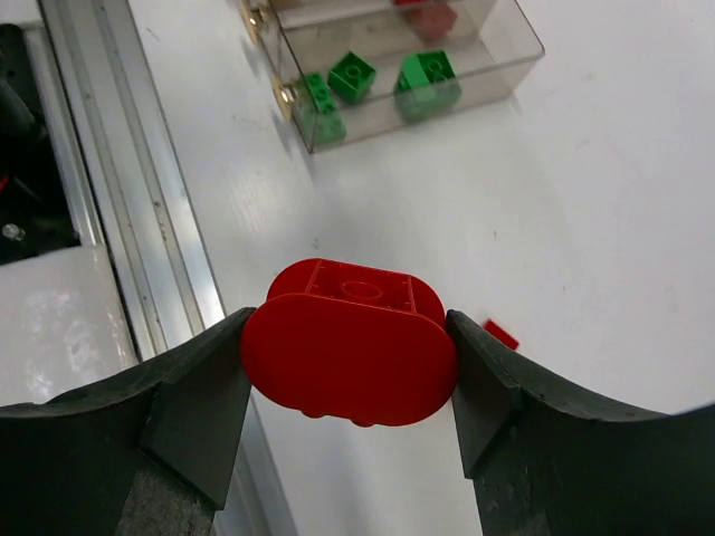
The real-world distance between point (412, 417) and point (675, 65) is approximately 587 millimetres.
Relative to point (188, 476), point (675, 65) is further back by 416 millimetres.
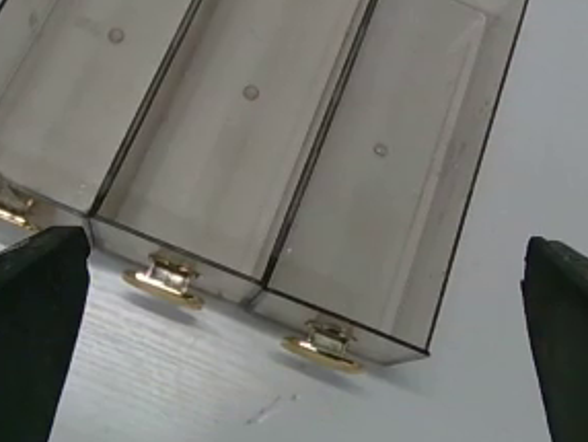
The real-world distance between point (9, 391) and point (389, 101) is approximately 360 millimetres.
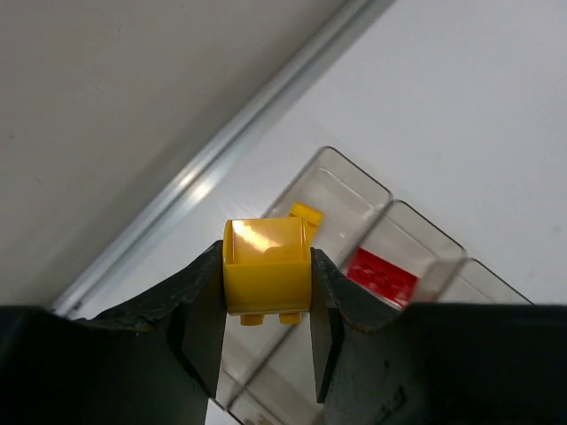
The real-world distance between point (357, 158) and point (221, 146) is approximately 150 millimetres.
